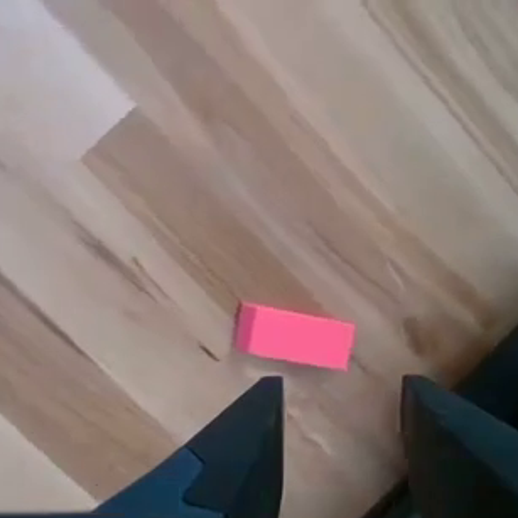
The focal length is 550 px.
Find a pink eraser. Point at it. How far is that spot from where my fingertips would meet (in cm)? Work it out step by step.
Where the fingertips would meet: pixel (349, 398), depth ~ 10.9 cm
Pink eraser: pixel (280, 334), depth ~ 23.9 cm
Ahead = object depth - fingertip depth = 23.9 - 10.9 = 13.0 cm
Right of the fingertips ~ -1.7 cm
Down from the fingertips ~ -0.6 cm
Distance = sqrt(ahead**2 + right**2 + down**2) = sqrt(13.0**2 + (-1.7)**2 + (-0.6)**2) = 13.1 cm
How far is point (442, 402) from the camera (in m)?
0.091
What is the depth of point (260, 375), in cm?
24.5
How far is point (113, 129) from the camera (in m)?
0.226
